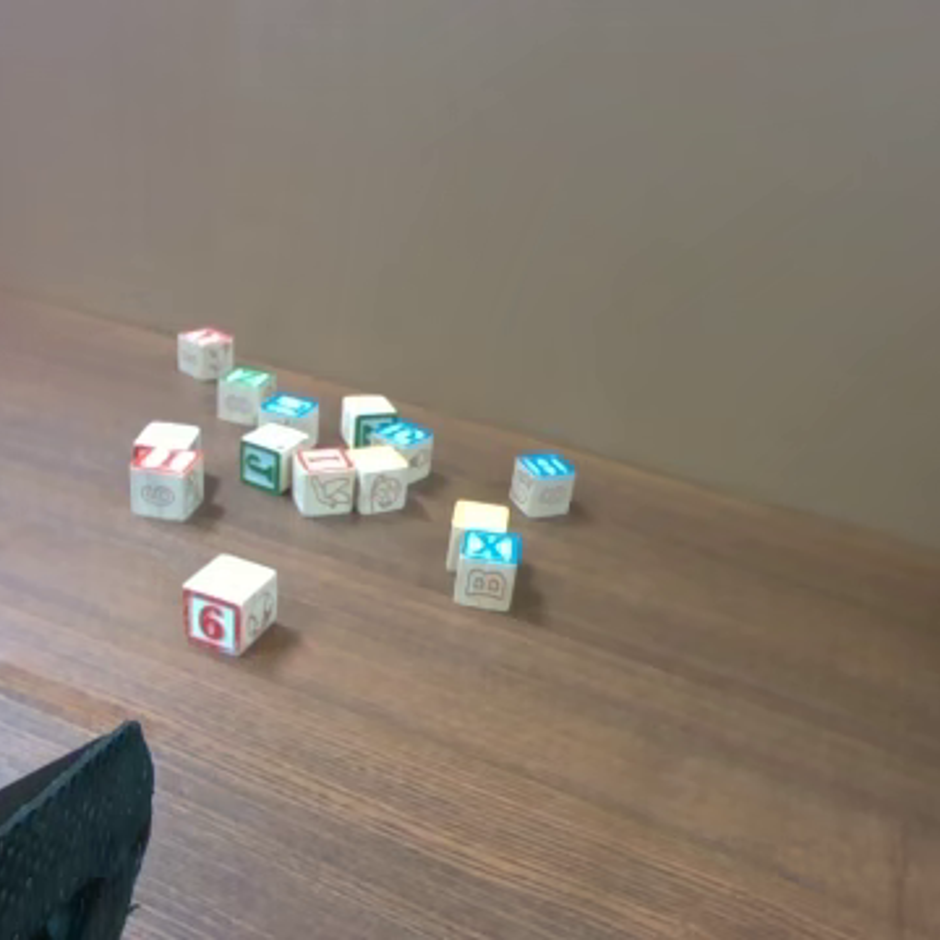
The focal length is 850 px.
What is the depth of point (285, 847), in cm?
29.4
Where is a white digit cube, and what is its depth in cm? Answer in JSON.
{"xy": [492, 549], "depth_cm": 44.2}
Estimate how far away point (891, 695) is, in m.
0.44
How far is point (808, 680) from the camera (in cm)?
43.8
